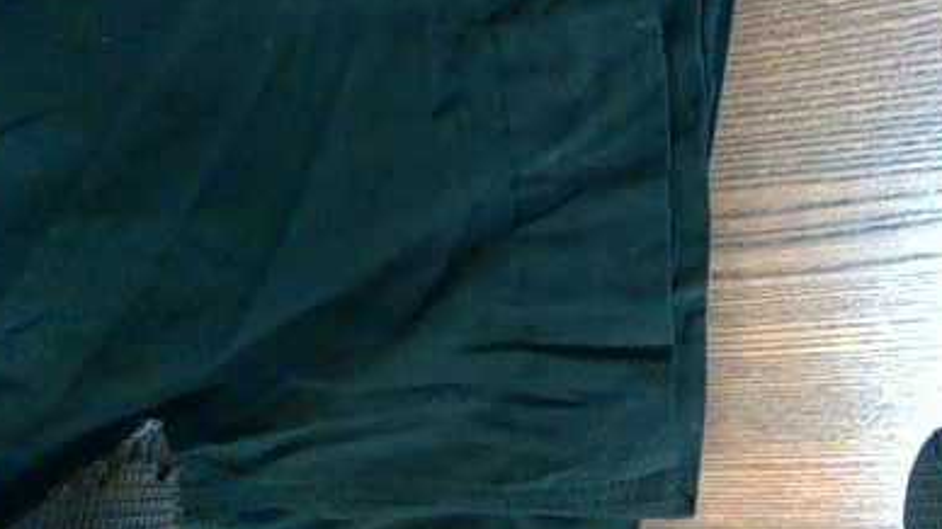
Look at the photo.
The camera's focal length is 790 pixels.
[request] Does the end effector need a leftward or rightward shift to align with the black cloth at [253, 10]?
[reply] Left.
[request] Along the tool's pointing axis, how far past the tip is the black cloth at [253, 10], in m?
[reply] Approx. 0.165 metres.
